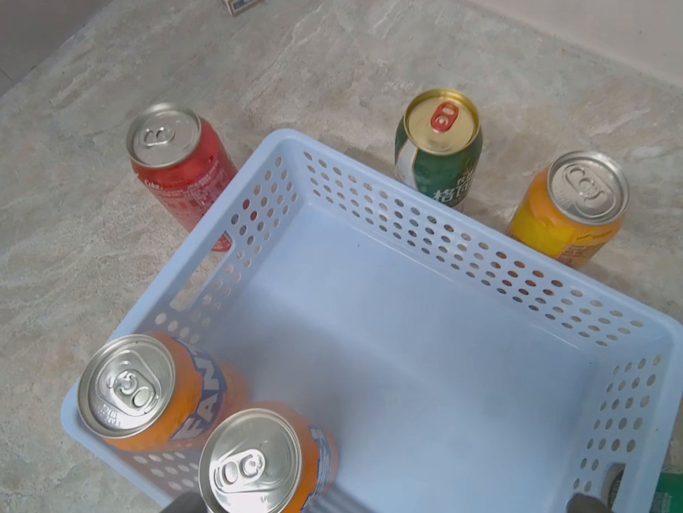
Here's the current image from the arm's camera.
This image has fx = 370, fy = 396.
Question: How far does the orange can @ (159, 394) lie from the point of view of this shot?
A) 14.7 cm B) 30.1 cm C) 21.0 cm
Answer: C

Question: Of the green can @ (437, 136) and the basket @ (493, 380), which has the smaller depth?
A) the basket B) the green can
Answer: B

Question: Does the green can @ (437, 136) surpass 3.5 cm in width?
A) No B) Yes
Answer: B

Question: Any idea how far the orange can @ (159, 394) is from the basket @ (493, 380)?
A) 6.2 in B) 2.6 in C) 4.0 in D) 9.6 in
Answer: D

